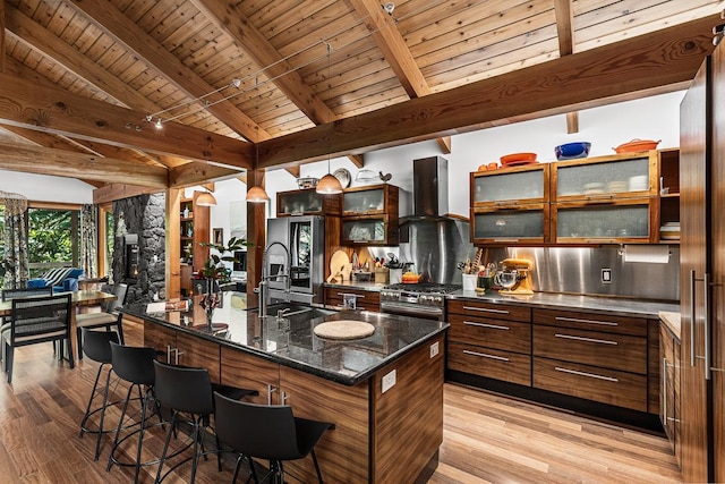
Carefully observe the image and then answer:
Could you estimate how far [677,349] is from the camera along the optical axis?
6.61ft

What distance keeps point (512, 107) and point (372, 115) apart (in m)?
1.36

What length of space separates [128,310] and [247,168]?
2.42m

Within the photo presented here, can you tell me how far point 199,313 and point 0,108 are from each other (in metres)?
2.29

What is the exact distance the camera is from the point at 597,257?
3395mm

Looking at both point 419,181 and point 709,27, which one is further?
point 419,181

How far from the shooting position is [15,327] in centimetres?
359

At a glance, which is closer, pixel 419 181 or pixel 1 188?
pixel 419 181

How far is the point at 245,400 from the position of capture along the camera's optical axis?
2.05 metres

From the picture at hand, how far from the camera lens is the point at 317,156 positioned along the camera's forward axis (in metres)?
4.00

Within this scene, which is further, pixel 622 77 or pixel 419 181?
pixel 419 181

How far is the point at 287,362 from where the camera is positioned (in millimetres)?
1605

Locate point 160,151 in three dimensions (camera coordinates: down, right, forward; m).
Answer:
(-1.02, -2.28, 3.93)

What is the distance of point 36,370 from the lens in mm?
3869

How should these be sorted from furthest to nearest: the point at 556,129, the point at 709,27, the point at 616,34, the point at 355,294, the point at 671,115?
the point at 355,294
the point at 556,129
the point at 671,115
the point at 616,34
the point at 709,27

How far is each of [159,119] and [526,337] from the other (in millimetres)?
4207

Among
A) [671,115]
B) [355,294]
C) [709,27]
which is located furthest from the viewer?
[355,294]

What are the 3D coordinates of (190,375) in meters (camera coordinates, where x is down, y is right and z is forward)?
(0.66, -0.85, 1.72)

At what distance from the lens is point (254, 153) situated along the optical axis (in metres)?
4.68

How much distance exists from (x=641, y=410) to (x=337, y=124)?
3689mm

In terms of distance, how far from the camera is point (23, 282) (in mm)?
7582

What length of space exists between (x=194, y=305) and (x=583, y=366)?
3.27m

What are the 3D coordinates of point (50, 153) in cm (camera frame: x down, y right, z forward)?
(-124, -437, 488)
